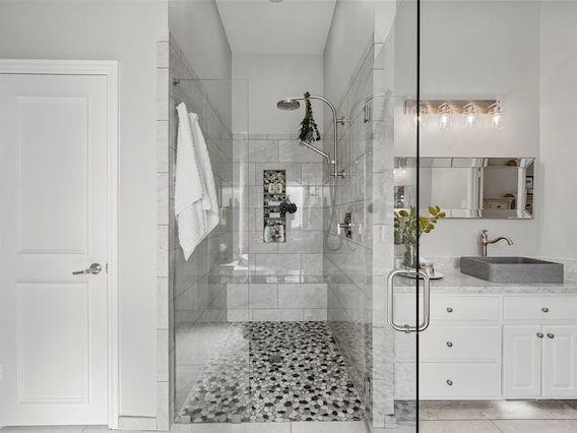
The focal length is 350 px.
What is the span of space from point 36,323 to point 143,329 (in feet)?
2.05

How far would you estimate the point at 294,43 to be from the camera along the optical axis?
4.04 meters

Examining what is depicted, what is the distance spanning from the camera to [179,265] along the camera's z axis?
6.95ft

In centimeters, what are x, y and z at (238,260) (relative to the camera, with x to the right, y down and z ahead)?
(-32, 28, 220)

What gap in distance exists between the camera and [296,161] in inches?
166

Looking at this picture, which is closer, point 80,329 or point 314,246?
point 80,329

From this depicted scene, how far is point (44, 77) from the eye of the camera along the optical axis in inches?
78.2

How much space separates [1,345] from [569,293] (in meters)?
3.36

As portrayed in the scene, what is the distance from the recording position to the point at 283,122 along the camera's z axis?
4246 mm

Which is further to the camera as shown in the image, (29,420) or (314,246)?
(314,246)

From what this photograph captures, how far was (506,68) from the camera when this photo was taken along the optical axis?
2.67m

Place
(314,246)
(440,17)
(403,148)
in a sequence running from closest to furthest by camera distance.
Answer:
(403,148), (440,17), (314,246)

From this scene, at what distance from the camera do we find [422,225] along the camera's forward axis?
1.87 m

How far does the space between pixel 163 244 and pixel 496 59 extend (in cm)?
275

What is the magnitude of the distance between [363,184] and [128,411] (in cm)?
190

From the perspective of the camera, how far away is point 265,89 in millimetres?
4301

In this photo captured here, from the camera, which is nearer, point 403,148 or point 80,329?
point 403,148

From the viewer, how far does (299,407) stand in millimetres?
2185

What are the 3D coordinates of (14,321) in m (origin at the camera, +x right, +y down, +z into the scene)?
(-1.58, 0.61, 2.00)

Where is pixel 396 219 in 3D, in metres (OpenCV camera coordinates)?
(0.39, 0.01, 1.28)

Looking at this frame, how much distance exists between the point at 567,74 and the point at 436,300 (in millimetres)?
1912

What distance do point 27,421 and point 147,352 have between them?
79 centimetres

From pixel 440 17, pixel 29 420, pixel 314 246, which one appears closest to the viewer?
pixel 29 420
